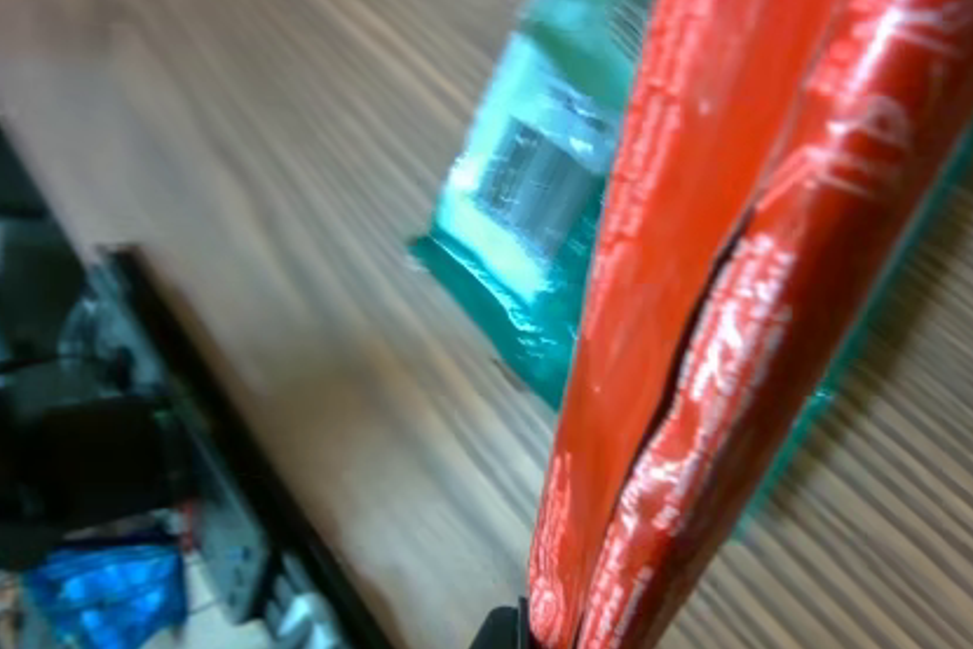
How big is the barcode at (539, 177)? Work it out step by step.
True span ≈ 2.8 cm
Edge pixels: (505, 224), (560, 149)
Span in pixels = √((560 - 505)² + (224 - 149)²) = 93 px
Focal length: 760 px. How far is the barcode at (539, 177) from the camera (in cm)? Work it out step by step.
Distance from the camera = focal length × true span / span in pixels = 760 × 2.8 / 93 = 22.9 cm
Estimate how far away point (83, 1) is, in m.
0.469
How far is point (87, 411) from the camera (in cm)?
36.7
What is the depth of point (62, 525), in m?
0.329
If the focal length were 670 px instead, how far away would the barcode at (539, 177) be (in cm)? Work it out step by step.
Distance from the camera = focal length × true span / span in pixels = 670 × 2.8 / 93 = 20.2 cm
